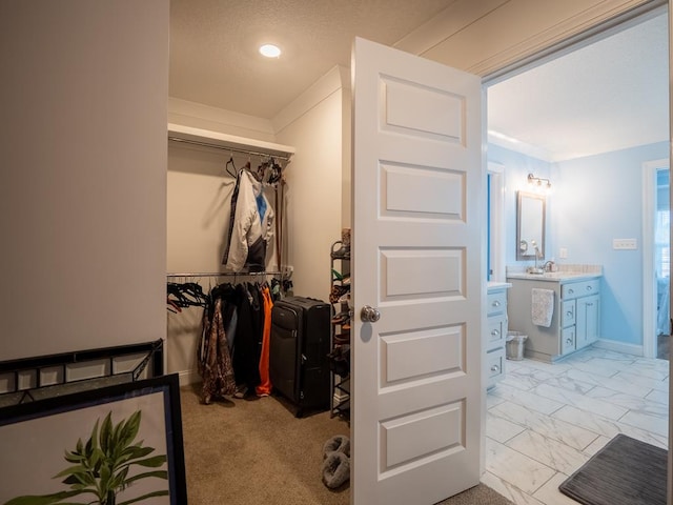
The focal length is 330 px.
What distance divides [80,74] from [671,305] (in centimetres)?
212

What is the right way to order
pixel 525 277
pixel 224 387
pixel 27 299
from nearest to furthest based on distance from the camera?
pixel 27 299
pixel 224 387
pixel 525 277

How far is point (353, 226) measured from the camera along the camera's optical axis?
1.34 m

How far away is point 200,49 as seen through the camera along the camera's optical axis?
7.12 feet

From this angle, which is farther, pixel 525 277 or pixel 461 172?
pixel 525 277

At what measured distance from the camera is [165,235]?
1.16 meters

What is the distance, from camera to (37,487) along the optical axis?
2.80 ft

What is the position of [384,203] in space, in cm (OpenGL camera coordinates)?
(21, 21, -141)

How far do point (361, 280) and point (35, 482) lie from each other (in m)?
1.13

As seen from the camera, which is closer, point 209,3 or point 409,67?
point 409,67

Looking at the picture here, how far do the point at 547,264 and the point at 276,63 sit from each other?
13.6 ft

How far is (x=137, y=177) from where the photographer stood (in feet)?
3.62

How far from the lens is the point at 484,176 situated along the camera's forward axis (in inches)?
68.9

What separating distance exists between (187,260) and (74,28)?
2147mm

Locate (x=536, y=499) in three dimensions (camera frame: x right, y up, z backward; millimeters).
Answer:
(986, -1214, -1605)

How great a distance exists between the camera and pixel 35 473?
2.82 ft

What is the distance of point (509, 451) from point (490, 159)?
305cm

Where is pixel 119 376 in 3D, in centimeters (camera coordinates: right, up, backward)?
(-71, -40, -107)

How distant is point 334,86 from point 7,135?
6.58 ft

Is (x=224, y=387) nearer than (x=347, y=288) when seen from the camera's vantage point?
No

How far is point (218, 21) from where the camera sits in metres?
1.89

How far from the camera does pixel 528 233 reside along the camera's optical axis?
4.20m

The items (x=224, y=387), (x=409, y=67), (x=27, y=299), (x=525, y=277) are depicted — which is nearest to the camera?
(x=27, y=299)
